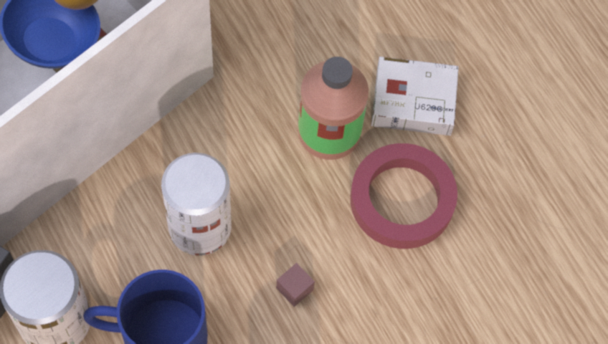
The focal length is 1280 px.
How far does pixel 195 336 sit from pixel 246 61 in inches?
14.11

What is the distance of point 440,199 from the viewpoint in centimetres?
134.6

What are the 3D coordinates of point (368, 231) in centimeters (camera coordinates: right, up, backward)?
(6.7, -6.3, -134.4)

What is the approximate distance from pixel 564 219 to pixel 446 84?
193 millimetres

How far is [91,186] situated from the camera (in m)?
1.363

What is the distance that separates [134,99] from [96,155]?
3.03 inches

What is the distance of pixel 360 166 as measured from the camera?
1358 mm

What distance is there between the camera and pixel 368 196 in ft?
4.410

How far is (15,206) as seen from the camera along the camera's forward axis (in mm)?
1286

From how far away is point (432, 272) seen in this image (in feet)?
4.392

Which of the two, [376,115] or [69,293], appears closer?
[69,293]

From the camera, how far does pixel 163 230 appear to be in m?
1.346

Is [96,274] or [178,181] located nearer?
[178,181]

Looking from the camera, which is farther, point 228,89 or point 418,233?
point 228,89

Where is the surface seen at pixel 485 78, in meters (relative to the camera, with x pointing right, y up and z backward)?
(0.204, 0.105, -1.434)

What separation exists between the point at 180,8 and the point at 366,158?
10.44 inches

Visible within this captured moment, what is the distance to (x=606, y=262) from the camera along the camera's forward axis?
135.1 cm

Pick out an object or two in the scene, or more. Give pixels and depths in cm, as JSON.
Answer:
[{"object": "mug", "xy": [155, 311], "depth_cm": 130.6}, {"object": "can", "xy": [45, 298], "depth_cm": 119.7}]
